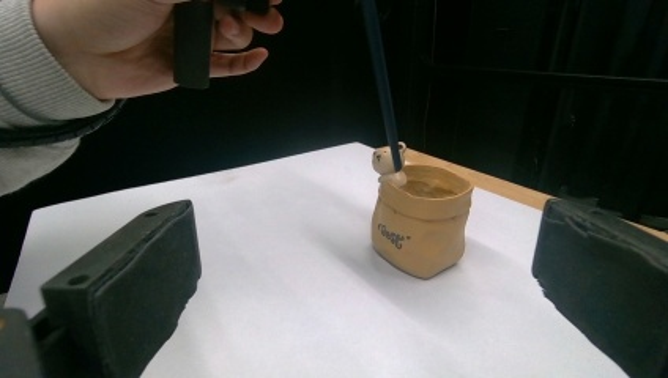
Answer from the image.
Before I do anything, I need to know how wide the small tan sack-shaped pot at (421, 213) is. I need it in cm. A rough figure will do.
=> 8 cm
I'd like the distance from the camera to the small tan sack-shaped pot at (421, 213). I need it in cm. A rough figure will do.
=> 27 cm
